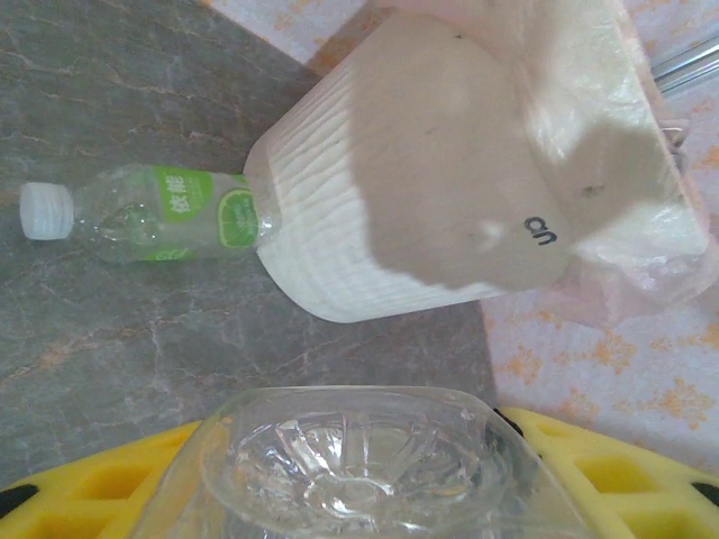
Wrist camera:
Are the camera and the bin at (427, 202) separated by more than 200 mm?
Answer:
Yes.
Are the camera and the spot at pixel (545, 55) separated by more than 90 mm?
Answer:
Yes.
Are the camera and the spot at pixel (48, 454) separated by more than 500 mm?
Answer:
No.
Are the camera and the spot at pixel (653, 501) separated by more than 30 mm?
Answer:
Yes.
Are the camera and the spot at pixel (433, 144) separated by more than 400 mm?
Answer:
No.
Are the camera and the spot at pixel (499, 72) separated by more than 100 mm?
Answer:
Yes.
